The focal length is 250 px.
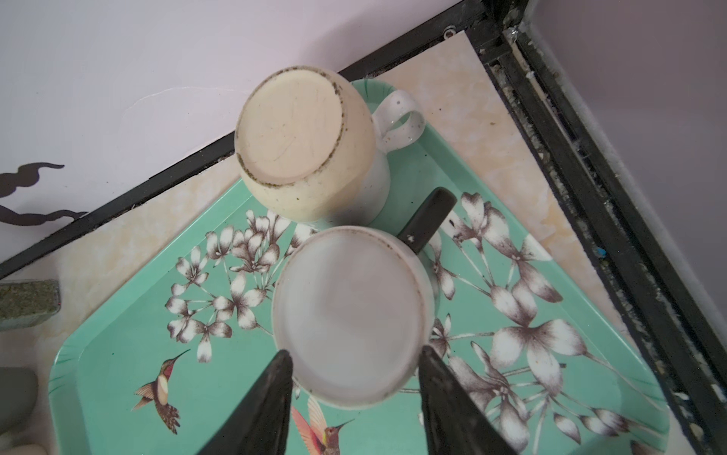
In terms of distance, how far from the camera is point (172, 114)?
268mm

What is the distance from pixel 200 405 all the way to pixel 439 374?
0.250 meters

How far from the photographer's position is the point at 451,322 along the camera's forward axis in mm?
185

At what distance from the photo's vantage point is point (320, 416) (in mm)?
199

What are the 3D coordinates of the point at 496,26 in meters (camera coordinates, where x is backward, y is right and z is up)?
(-0.237, 0.134, 0.165)

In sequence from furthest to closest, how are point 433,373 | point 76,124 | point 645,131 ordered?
1. point 76,124
2. point 645,131
3. point 433,373

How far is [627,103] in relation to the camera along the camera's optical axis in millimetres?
193

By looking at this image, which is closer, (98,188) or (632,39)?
(632,39)

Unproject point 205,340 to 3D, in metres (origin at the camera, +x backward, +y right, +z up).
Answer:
(-0.238, -0.138, -0.109)

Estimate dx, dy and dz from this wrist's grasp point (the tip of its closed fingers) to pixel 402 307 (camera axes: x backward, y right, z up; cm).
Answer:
(-0.4, 2.0, 1.7)

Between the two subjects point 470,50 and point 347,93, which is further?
point 470,50

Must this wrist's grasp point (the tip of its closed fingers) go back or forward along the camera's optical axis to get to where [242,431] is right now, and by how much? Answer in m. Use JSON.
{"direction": "back", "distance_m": 0.035}

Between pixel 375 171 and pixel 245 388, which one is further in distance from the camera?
pixel 245 388

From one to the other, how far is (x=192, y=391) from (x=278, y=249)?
14.5 cm

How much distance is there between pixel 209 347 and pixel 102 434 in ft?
0.492

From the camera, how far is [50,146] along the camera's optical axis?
10.24 inches

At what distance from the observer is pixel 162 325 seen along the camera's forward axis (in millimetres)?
254

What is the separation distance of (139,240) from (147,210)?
1.31 inches

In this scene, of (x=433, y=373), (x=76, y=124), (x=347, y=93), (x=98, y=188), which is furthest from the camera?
(x=98, y=188)

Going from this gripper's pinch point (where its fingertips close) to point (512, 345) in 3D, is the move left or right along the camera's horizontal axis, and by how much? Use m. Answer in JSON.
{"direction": "right", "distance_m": 0.109}

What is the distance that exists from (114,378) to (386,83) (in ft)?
1.247

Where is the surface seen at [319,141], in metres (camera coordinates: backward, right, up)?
(-0.132, -0.018, 0.036)

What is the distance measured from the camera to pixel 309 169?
0.130 meters

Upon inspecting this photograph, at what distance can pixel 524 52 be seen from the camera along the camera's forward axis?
0.253 metres

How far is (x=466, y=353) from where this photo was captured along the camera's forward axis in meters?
0.179

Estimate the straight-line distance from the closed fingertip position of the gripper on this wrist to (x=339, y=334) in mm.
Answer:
12

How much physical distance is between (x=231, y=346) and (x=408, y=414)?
15.8cm
